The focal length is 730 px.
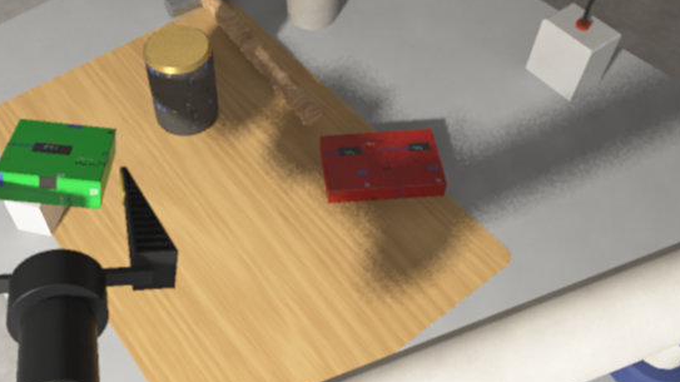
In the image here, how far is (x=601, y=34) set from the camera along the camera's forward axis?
83.9 cm

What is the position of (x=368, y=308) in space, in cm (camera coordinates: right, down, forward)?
(2.6, 11.2, 71.1)

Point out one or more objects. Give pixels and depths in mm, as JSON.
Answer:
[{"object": "hammer", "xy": [244, 39], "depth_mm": 886}, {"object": "can", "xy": [182, 79], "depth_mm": 742}, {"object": "box", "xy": [381, 165], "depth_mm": 785}]

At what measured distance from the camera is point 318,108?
82.9 centimetres

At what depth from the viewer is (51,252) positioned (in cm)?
45.2

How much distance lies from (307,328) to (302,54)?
371 millimetres

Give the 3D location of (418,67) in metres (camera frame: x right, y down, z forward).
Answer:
(0.097, -0.154, 0.908)

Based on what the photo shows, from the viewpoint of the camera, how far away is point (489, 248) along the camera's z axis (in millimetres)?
760

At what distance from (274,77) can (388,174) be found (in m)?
0.189

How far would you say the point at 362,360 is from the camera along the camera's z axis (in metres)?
0.681

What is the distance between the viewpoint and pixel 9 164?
53.9 centimetres

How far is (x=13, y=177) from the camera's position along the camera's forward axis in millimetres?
533

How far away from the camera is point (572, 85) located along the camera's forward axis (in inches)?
34.19

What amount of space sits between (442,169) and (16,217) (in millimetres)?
445
